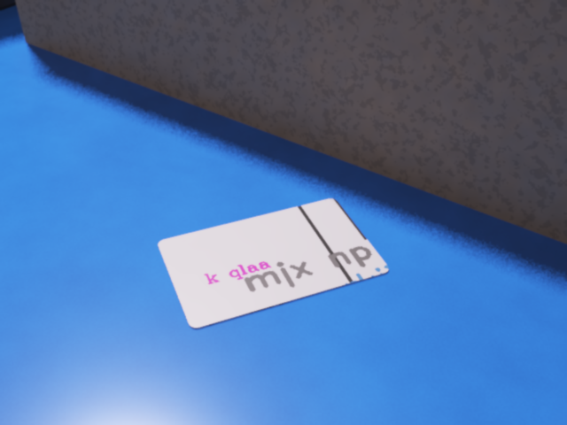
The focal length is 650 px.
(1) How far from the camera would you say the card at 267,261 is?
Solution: 27.4 cm
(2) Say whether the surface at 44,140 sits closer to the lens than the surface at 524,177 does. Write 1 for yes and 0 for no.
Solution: 0
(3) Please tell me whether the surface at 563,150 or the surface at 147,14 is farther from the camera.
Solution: the surface at 147,14
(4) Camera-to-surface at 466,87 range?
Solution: 27.5 cm
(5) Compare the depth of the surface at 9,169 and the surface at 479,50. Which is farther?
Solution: the surface at 9,169
